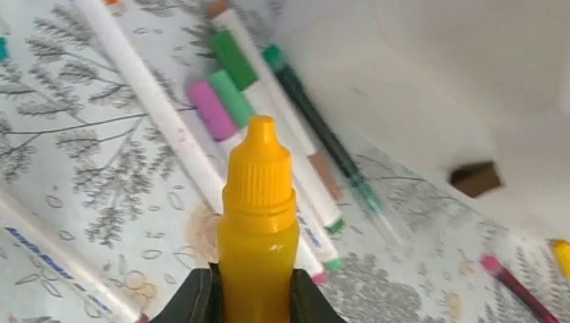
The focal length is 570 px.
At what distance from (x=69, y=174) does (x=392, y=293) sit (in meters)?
0.202

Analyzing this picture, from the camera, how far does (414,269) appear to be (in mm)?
359

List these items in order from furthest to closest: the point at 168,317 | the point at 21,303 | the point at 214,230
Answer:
the point at 214,230 > the point at 21,303 > the point at 168,317

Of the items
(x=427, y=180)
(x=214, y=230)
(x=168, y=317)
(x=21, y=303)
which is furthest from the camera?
(x=427, y=180)

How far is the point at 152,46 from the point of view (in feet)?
0.904

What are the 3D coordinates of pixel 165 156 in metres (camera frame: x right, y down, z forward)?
(-0.057, -0.002, 0.270)

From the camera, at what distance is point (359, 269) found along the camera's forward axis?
0.332 metres

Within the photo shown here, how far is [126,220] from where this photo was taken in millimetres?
255

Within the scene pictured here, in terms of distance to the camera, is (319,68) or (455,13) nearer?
(455,13)

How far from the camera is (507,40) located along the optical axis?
22.5cm

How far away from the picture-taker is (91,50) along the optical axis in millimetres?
258

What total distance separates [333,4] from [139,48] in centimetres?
9.4

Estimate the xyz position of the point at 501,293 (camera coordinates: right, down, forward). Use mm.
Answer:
(155, 95, 406)

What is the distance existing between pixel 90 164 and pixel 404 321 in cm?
21.1

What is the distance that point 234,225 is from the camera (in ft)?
0.430

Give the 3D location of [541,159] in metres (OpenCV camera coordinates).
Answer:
(0.069, 0.000, 0.157)

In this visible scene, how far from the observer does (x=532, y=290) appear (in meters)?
0.428

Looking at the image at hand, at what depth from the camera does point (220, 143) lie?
28.5 cm

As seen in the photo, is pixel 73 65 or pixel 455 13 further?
pixel 73 65

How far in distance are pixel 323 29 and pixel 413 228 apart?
148 millimetres

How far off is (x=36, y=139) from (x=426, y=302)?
0.252 meters

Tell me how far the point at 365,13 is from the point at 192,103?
0.093 m

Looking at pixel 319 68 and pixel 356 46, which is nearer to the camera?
pixel 356 46
